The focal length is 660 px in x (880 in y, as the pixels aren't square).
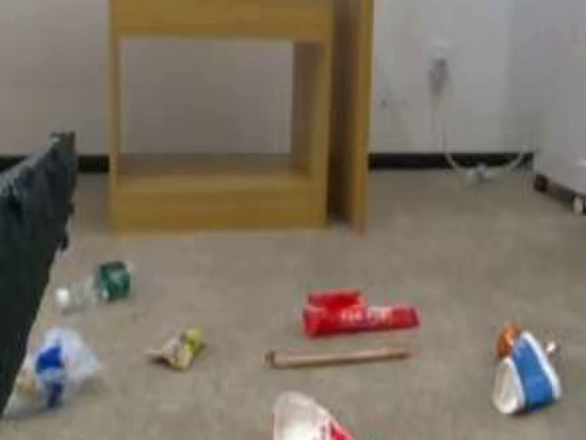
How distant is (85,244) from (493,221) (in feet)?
3.885

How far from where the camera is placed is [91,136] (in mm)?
2243

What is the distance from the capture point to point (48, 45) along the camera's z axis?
217.1cm

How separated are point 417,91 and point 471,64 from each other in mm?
238

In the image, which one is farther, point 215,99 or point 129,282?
point 215,99

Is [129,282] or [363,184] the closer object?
[129,282]

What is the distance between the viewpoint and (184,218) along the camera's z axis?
1.738 m

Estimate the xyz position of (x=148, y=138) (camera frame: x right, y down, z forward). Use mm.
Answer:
(-512, -219, 2287)

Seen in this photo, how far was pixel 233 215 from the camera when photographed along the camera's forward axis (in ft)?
5.805

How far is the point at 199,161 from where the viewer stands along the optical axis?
6.701 ft

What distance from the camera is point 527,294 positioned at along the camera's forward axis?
1482 mm

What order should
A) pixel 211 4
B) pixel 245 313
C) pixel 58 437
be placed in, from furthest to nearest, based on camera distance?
pixel 211 4
pixel 245 313
pixel 58 437

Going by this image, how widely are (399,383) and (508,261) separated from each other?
663 mm

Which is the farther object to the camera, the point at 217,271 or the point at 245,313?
the point at 217,271

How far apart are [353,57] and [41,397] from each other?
1.104m

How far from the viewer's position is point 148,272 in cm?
149.1

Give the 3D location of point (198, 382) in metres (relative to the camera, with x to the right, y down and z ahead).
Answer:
(-0.157, 0.200, 1.088)

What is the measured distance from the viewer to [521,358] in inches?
42.14

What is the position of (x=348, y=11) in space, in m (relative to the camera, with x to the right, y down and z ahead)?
(0.158, -0.445, 1.812)

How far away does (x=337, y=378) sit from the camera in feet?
3.684

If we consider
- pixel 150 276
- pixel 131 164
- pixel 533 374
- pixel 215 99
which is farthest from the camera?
pixel 215 99

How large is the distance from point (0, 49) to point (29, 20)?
0.386 ft

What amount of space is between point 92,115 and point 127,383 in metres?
1.320
